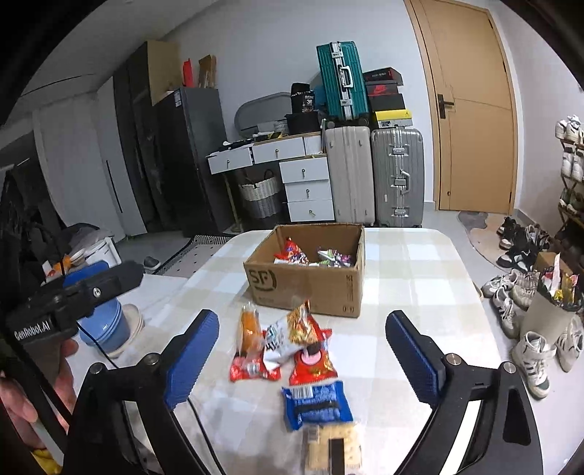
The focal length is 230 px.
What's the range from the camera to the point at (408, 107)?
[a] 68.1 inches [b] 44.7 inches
a
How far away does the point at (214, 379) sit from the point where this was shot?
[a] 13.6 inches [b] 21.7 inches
a
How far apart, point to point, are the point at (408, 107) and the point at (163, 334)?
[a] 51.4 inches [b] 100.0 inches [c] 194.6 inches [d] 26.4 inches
b
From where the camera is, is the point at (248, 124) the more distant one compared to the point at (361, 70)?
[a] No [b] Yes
b
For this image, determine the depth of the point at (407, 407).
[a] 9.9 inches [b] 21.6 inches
a
